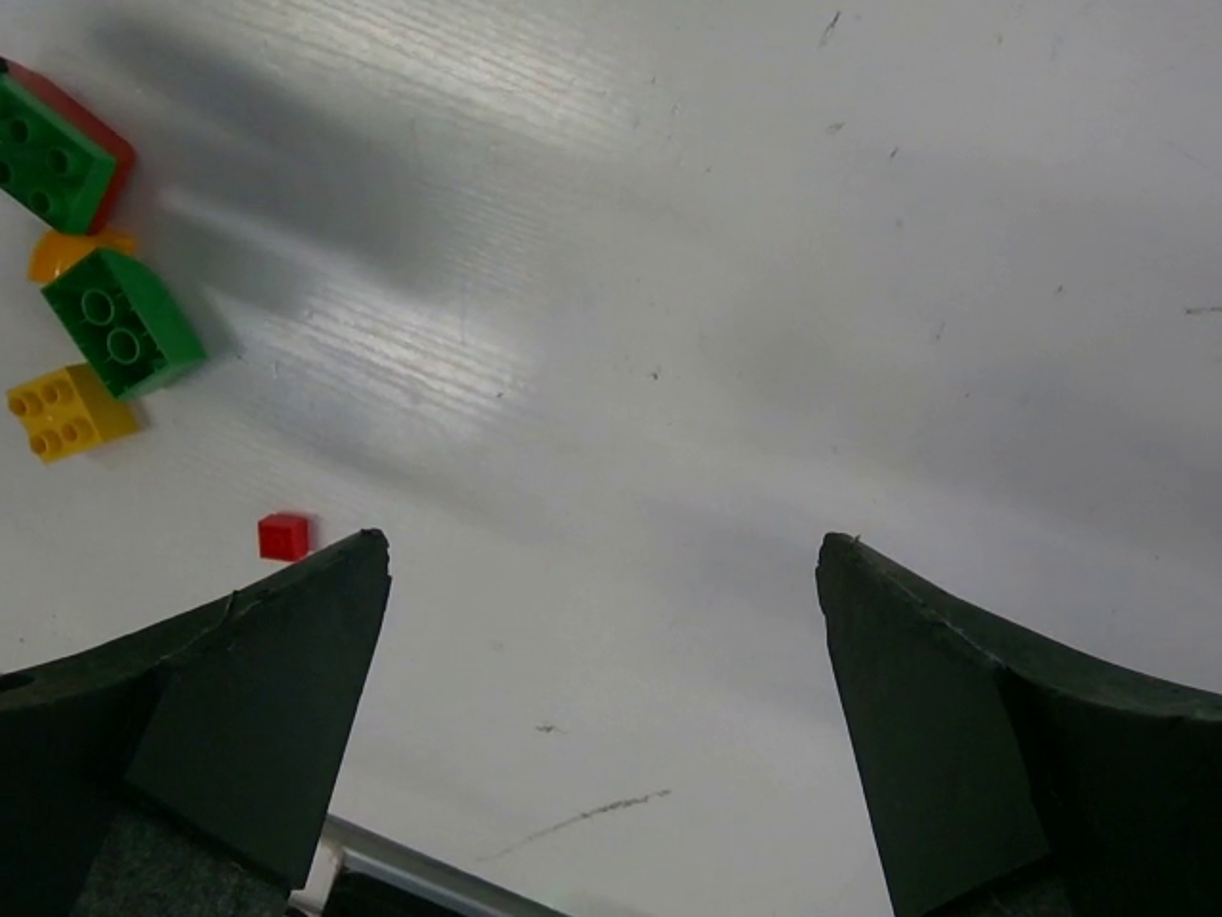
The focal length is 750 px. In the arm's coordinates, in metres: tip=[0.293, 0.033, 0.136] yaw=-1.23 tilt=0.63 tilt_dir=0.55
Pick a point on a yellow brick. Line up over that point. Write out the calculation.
Yellow brick: at (69, 415)
Where the gripper would land: (670, 416)
Gap right in the picture ≈ -0.232 m
Gap up in the picture ≈ -0.003 m
Picture right, in the arm's axes = (cos(yaw), sin(yaw)) = (cos(-1.23), sin(-1.23)) = (0.334, -0.942)
Picture up, in the arm's axes = (-sin(yaw), cos(yaw)) = (0.942, 0.334)
Move = gap right · picture right + gap up · picture up = -0.232 · (0.334, -0.942) + (-0.003) · (0.942, 0.334) = (-0.080, 0.218) m
Goal = tip + move = (0.293, 0.033) + (-0.080, 0.218) = (0.213, 0.251) m
Distance to move = √((-0.080)² + 0.218²) = 0.232 m
Lined up already (within 0.02 m)? 0.232 ≥ 0.02, so no
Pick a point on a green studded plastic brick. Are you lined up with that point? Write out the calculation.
Green studded plastic brick: at (111, 304)
Where the gripper would land: (670, 416)
Gap right in the picture ≈ -0.202 m
Gap up in the picture ≈ 0.040 m
Picture right, in the arm's axes = (cos(yaw), sin(yaw)) = (cos(-1.23), sin(-1.23)) = (0.334, -0.942)
Picture up, in the arm's axes = (-sin(yaw), cos(yaw)) = (0.942, 0.334)
Move = gap right · picture right + gap up · picture up = -0.202 · (0.334, -0.942) + 0.040 · (0.942, 0.334) = (-0.030, 0.204) m
Goal = tip + move = (0.293, 0.033) + (-0.030, 0.204) = (0.263, 0.237) m
Distance to move = √((-0.030)² + 0.204²) = 0.206 m
Lined up (within 0.02 m)? 0.206 ≥ 0.02, so no
